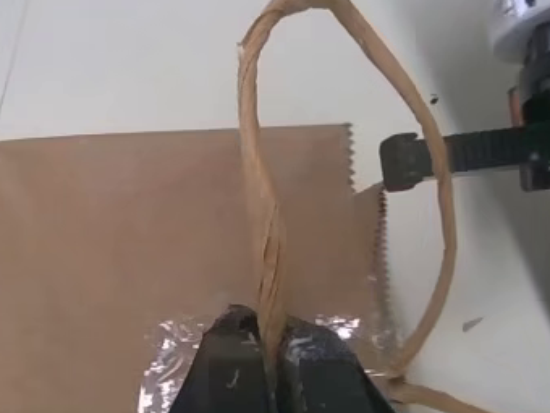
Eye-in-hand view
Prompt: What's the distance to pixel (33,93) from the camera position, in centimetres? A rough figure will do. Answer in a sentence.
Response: Pixel (33,93) is at a depth of 37 centimetres.

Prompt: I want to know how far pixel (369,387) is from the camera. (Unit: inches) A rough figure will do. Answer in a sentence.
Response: Along the camera's viewing axis, pixel (369,387) is 3 inches out.

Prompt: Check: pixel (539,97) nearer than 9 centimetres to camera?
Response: no

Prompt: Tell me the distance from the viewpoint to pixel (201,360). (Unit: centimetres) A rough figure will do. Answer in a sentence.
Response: Relative to the camera, pixel (201,360) sits at a depth of 8 centimetres.

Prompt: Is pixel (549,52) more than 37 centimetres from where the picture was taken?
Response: no

